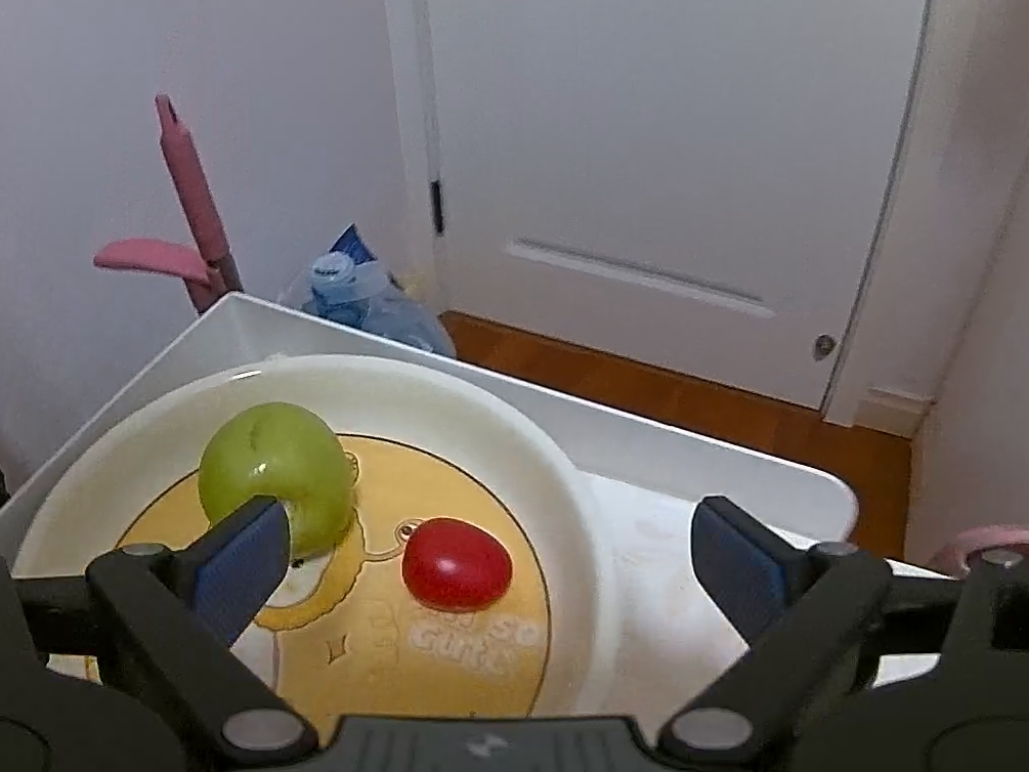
### Relative to the green apple at pixel x=277, y=448, where is the small red fruit at pixel x=454, y=568 along the camera's left/right, up/down and forward/back axes?
a) 6 cm right, 4 cm up and 1 cm back
b) 6 cm left, 4 cm down and 1 cm back
c) 6 cm left, 4 cm up and 1 cm back
d) 6 cm right, 4 cm down and 1 cm back
d

### Would you say the small red fruit at pixel x=454, y=568 is narrower than 1.8 cm?
a) No
b) Yes
a

